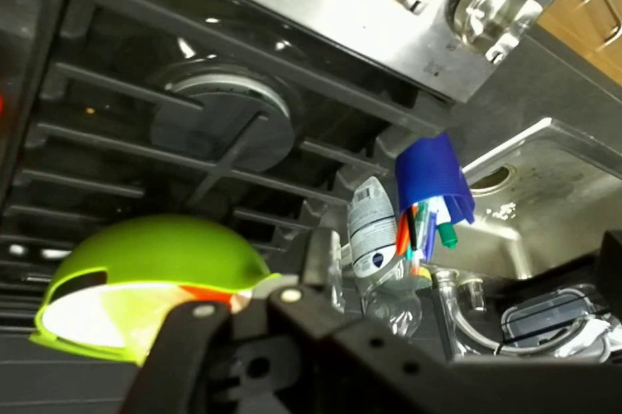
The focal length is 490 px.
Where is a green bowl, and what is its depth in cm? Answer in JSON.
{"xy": [171, 247], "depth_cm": 36.3}
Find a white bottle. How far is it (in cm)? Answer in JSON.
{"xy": [371, 220], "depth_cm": 54.8}
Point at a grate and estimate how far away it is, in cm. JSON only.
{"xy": [119, 147], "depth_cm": 33.3}
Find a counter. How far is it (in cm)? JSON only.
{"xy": [525, 87], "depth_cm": 49.8}
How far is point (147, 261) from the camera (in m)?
0.35
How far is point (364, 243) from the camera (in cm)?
54.3
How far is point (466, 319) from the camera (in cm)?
92.7
